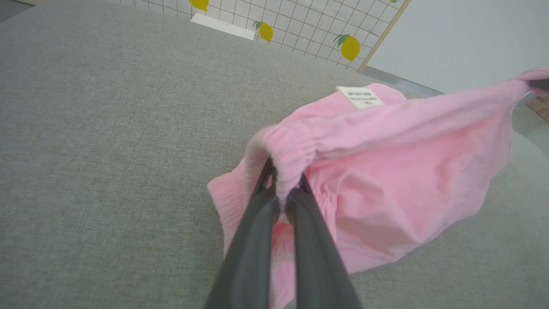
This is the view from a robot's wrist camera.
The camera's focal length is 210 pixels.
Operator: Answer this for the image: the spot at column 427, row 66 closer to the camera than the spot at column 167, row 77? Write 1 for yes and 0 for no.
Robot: 0
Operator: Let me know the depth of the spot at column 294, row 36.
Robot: 0.795 metres
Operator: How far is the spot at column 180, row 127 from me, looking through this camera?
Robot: 0.190 metres
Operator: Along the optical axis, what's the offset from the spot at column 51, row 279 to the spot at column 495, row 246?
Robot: 0.109 metres
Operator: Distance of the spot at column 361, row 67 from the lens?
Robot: 0.880 metres
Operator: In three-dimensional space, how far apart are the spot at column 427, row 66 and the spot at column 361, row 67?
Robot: 0.434 metres
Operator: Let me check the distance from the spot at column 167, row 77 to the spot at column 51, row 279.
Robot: 0.188 metres
